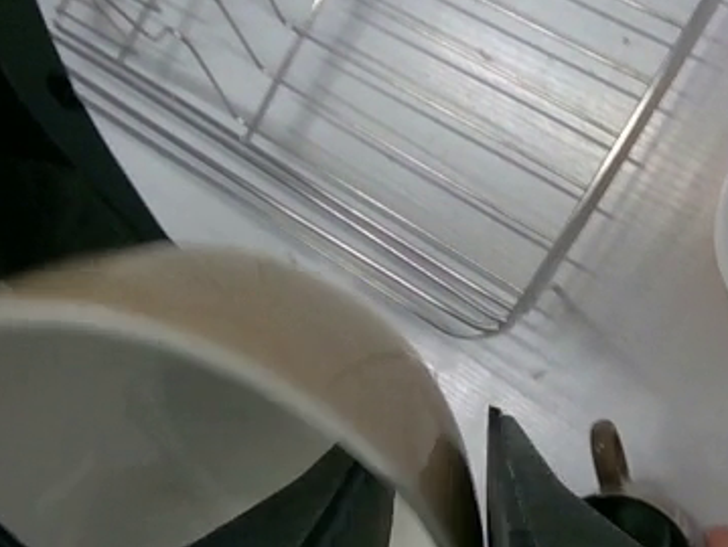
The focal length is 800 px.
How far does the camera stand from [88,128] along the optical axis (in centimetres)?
19.3

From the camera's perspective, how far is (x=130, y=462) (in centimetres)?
17.2

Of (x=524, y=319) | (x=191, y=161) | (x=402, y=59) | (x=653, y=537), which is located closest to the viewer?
(x=653, y=537)

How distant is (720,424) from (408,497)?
309 millimetres

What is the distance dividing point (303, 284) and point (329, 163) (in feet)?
1.15

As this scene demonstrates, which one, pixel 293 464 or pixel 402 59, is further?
pixel 402 59

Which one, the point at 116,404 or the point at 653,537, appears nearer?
the point at 116,404

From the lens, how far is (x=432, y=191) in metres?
0.45

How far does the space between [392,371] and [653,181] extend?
30.7cm

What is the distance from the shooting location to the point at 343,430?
0.12 m

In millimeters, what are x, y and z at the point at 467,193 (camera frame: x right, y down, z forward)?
(58, -44, 443)

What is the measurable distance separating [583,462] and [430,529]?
1.002ft

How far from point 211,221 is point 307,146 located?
0.261ft

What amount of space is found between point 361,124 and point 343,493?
15.36 inches

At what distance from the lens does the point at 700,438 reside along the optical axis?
377 millimetres

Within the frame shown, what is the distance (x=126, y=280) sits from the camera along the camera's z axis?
125 millimetres

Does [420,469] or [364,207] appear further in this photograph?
[364,207]

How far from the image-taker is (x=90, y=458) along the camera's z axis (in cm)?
16.7

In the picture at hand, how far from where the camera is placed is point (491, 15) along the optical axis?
17.57 inches

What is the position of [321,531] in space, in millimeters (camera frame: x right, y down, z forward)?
(-5, 30, 90)

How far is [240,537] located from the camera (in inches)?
3.48

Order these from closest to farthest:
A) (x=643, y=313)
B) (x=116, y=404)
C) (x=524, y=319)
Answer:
(x=116, y=404) < (x=643, y=313) < (x=524, y=319)

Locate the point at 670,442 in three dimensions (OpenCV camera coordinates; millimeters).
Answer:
(154, 85, 383)
